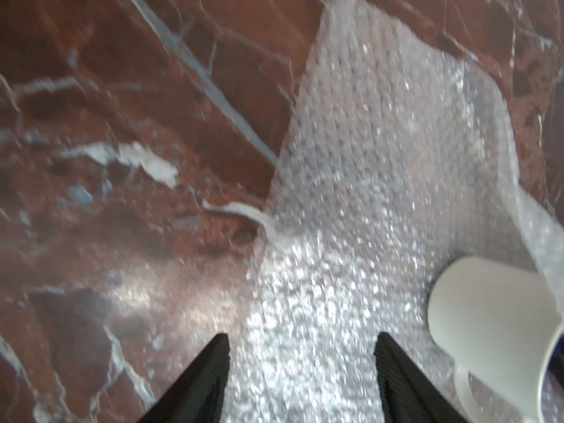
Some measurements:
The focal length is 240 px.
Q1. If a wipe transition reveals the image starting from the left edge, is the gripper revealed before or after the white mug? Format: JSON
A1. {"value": "before"}

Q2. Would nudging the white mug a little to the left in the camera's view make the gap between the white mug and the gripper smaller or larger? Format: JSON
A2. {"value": "smaller"}

